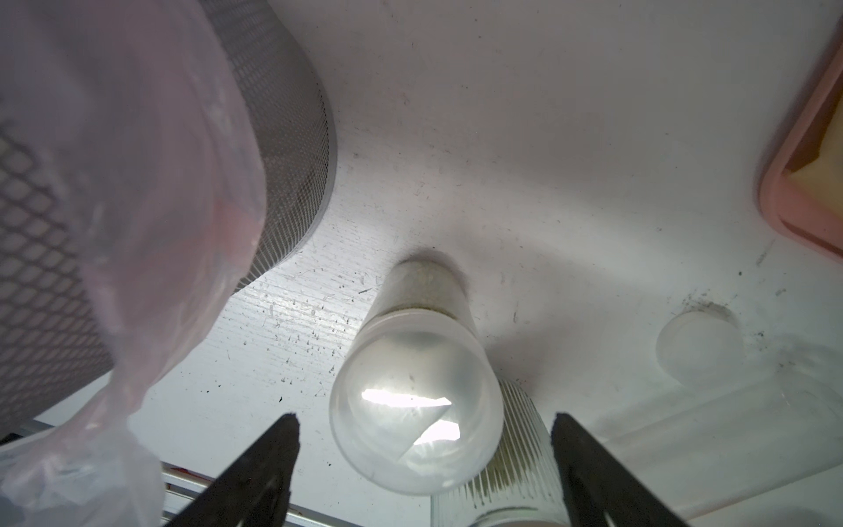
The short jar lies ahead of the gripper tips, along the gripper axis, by 1.0 centimeters.
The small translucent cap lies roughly 26.4 centimeters from the fingertips.
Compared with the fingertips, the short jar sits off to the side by 0.3 centimeters left.
